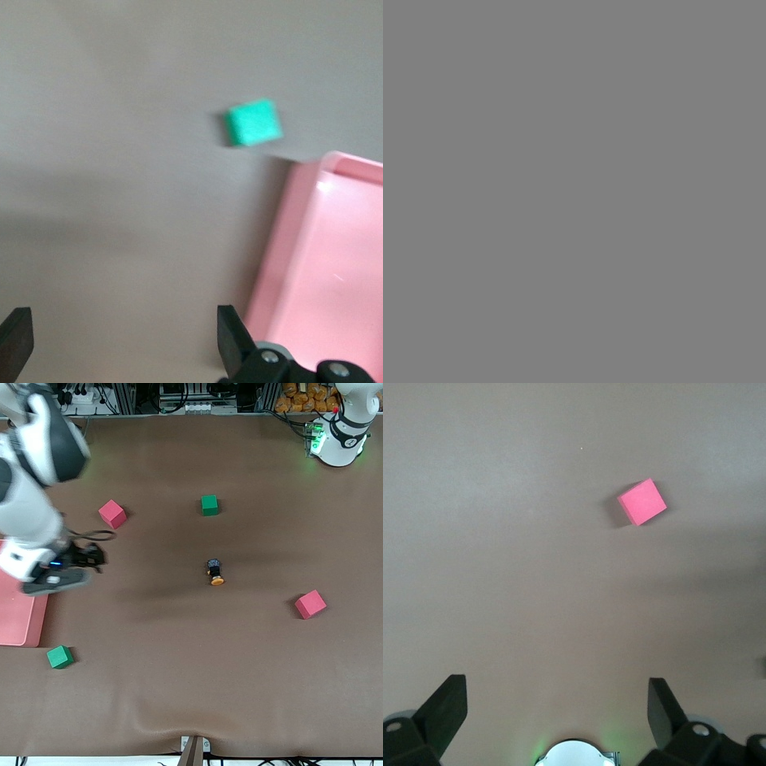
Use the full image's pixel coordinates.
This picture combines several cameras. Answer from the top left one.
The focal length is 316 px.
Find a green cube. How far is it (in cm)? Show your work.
Pixel: (253, 122)
Edges: (227, 129), (277, 117)
Apparent span = √((277 - 227)² + (129 - 117)²) = 51 px
Real span ≈ 6.5 cm
Depth = focal length × real span / apparent span = 316 × 6.5 / 51 = 40.3 cm
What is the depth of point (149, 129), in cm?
44.6
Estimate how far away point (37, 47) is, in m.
0.436
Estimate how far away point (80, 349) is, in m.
0.484
